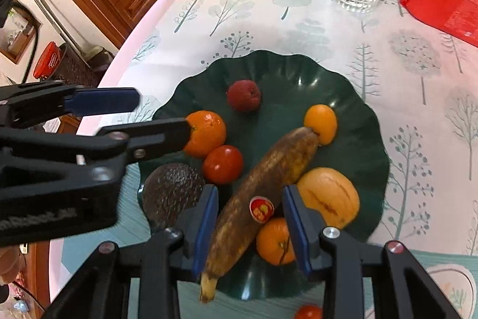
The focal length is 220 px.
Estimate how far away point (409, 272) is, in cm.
5.1
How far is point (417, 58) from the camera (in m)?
0.220
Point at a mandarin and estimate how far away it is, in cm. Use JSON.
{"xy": [206, 133], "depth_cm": 19.6}
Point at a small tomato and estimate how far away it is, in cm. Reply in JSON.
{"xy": [308, 317], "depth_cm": 13.6}
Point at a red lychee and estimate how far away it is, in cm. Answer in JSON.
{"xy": [244, 96], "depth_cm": 21.1}
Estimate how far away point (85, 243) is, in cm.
21.8
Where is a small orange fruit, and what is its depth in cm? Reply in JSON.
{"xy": [321, 119], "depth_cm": 18.5}
